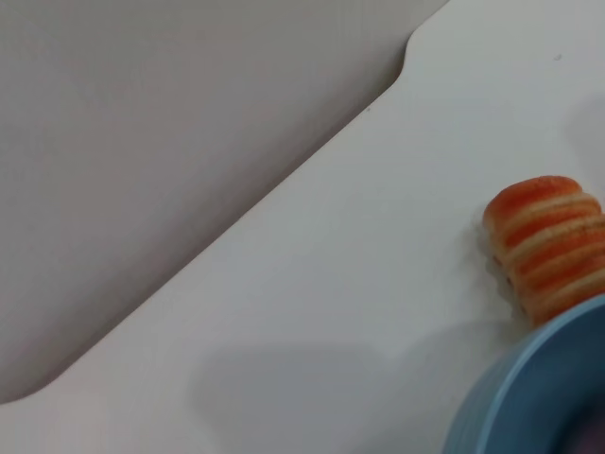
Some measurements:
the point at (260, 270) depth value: 34.1cm.
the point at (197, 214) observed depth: 37.0cm.
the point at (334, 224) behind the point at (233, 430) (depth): 6.2cm.
